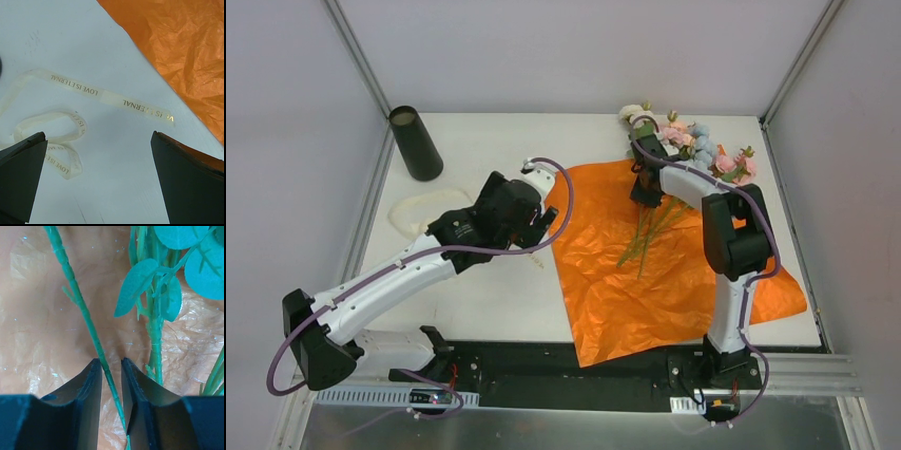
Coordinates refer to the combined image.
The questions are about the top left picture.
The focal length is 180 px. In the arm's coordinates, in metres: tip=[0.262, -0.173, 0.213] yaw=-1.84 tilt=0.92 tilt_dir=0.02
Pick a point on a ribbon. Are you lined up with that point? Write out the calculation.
Ribbon: at (70, 84)
Going straight down, the gripper lands at: (139, 122)
Gap right in the image ≈ -0.144 m
Gap up in the image ≈ 0.078 m
Image right, in the arm's axes = (cos(yaw), sin(yaw)) = (cos(-1.84), sin(-1.84)) = (-0.266, -0.964)
Image up, in the arm's axes = (-sin(yaw), cos(yaw)) = (0.964, -0.266)
Move = gap right × image right + gap up × image up = -0.144 × (-0.266, -0.964) + 0.078 × (0.964, -0.266) = (0.113, 0.118) m
New position = tip + move = (0.262, -0.173) + (0.113, 0.118) = (0.375, -0.055) m
Distance to move = √(0.113² + 0.118²) = 0.163 m
Lined up (within 0.02 m)? 0.163 ≥ 0.02, so no
